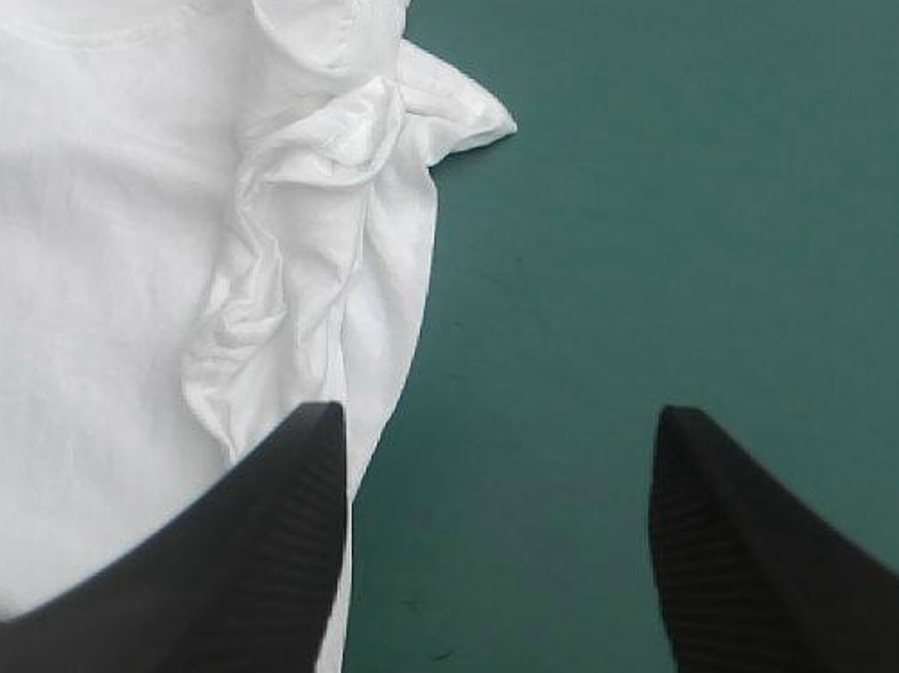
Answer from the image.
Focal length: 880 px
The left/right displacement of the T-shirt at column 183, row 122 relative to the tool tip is 124 mm left.
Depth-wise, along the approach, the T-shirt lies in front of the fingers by 242 mm.
